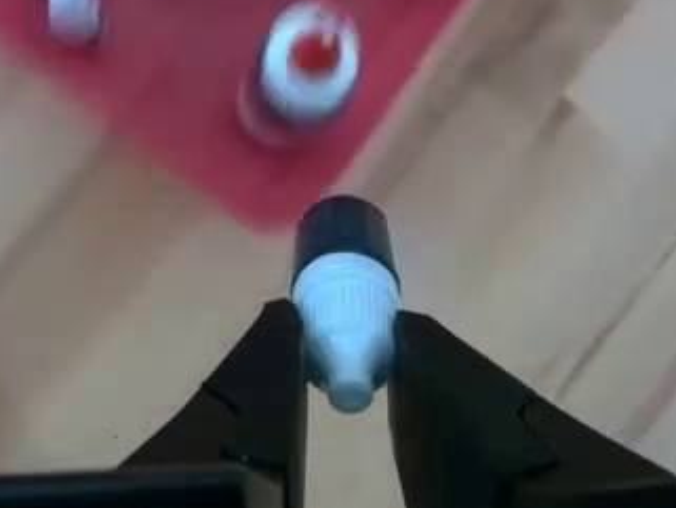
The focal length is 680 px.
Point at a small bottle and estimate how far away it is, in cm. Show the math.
Pixel: (297, 87)
Edge pixels: (259, 56), (348, 101)
Apparent size = √((348 − 259)² + (101 − 56)²) = 100 px
True size ≈ 3.0 cm
Depth = focal length × true size ÷ apparent size = 680 × 3.0 ÷ 100 = 20.4 cm
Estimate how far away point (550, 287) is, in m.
0.31
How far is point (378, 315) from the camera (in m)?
0.10
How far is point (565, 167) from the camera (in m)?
0.31
